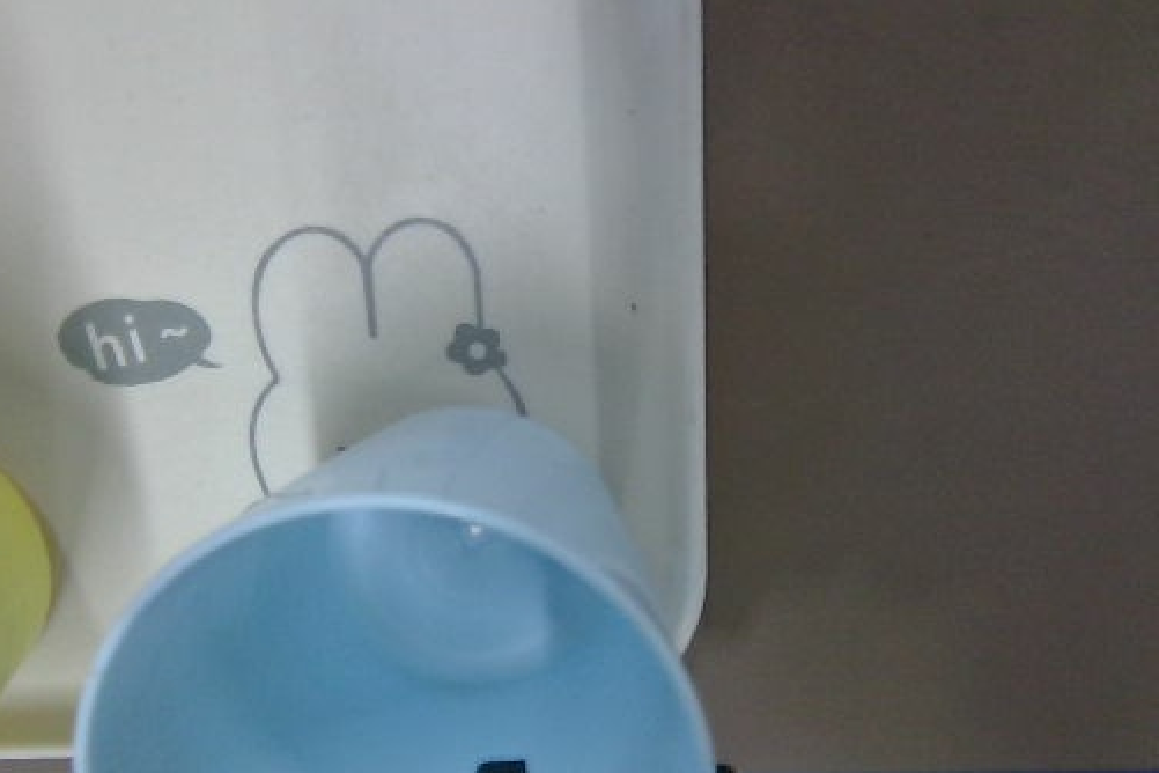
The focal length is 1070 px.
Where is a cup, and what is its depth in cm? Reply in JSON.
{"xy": [392, 695], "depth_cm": 19.6}
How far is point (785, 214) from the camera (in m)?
0.190
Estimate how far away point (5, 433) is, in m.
0.205
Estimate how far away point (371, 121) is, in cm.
18.6
